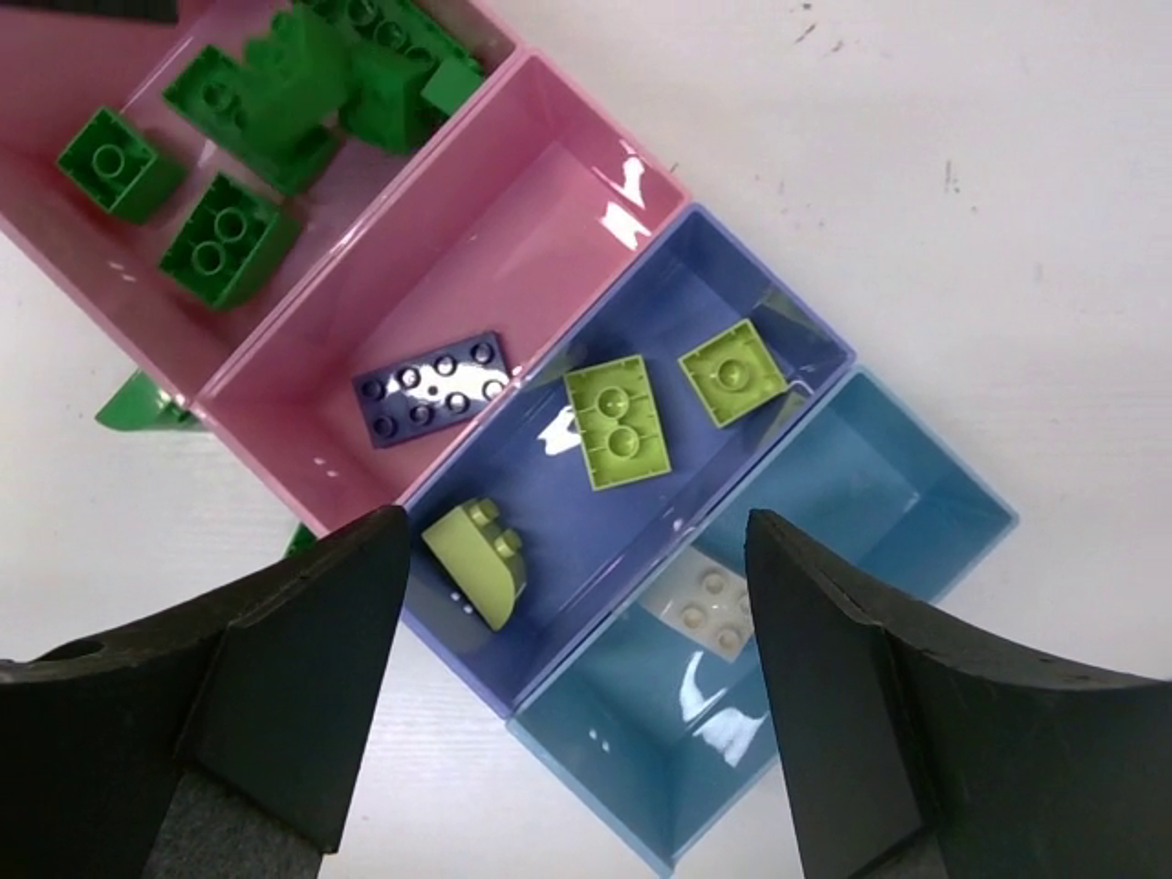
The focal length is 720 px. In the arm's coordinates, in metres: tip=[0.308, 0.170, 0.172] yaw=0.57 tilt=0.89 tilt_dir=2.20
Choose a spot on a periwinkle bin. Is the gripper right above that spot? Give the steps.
Periwinkle bin: pixel (592, 541)
Spot straight below the gripper: (613, 487)
Error right in the picture ~ -0.010 m
Error up in the picture ~ -0.023 m
Picture right, in the arm's axes = (cos(yaw), sin(yaw)) = (cos(0.57), sin(0.57)) = (0.842, 0.540)
Picture up, in the arm's axes = (-sin(yaw), cos(yaw)) = (-0.540, 0.842)
Move = error right * picture right + error up * picture up = -0.010 * (0.842, 0.540) + (-0.023) * (-0.540, 0.842) = (0.004, -0.025) m
New position = tip + move = (0.308, 0.170) + (0.004, -0.025) = (0.312, 0.145) m
Distance to move = sqrt(0.004**2 + (-0.025)**2) = 0.025 m
Lined up (within 0.02 m)? 0.025 >= 0.02, so no
